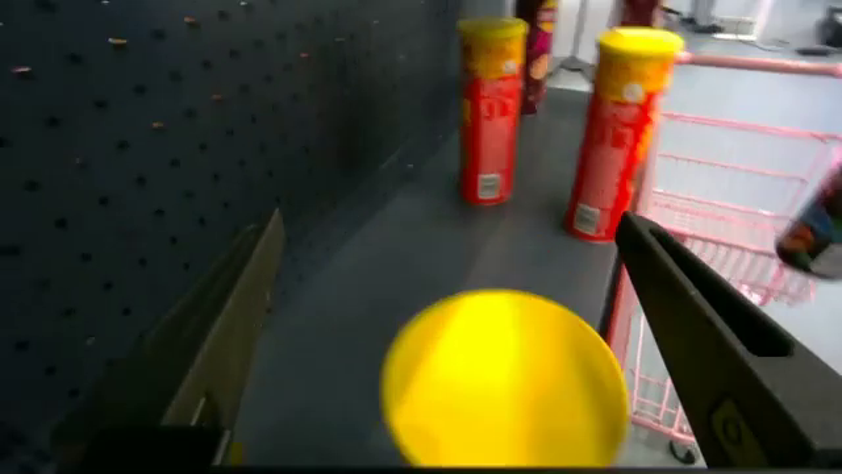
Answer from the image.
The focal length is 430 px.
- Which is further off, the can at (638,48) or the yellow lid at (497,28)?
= yellow lid
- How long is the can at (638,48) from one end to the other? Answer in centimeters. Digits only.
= 21.8
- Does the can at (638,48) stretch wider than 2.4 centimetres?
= yes
